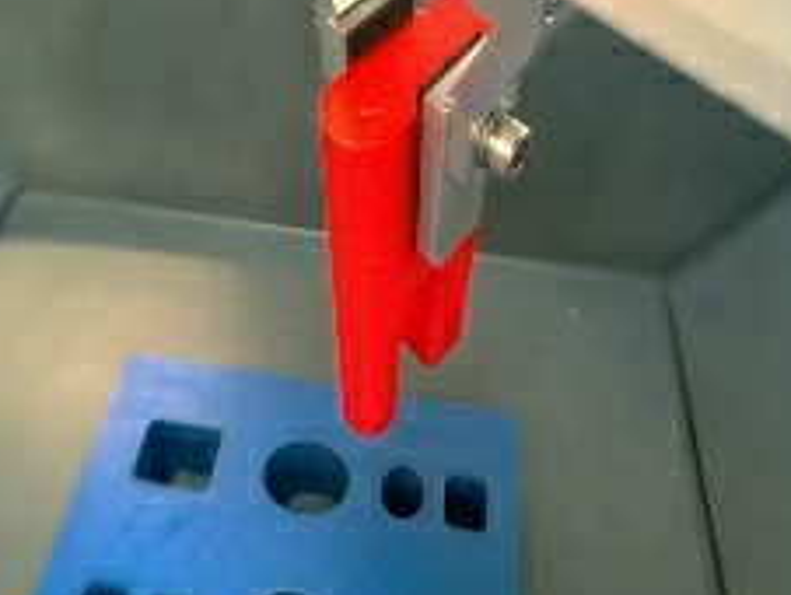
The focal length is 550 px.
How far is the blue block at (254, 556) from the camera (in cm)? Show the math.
Actual size ≈ 22.9 cm
Endpoints: (54, 556), (516, 556)
Size in pixels = 516 - 54 = 462 px
Depth = focal length * actual size / size in pixels = 550 * 22.9 / 462 = 27.3 cm
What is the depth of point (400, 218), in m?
0.13
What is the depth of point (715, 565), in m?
0.32
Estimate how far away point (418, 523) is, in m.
0.28
